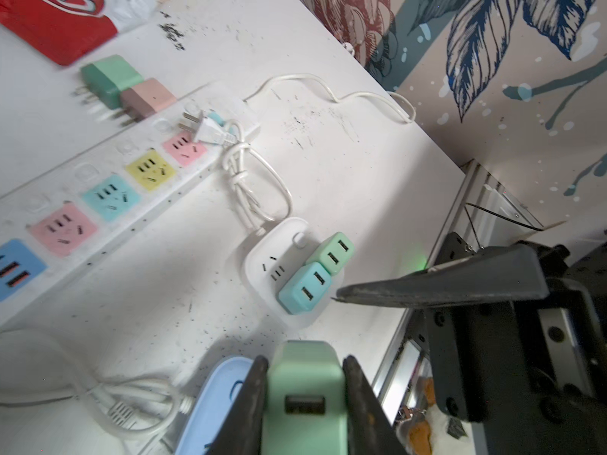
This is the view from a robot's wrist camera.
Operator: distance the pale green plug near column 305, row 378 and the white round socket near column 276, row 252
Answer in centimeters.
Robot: about 20.1 cm
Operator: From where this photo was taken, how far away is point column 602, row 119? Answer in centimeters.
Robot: about 39.1 cm
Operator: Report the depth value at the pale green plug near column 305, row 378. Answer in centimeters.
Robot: about 8.0 cm
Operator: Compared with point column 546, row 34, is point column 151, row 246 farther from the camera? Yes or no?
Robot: no
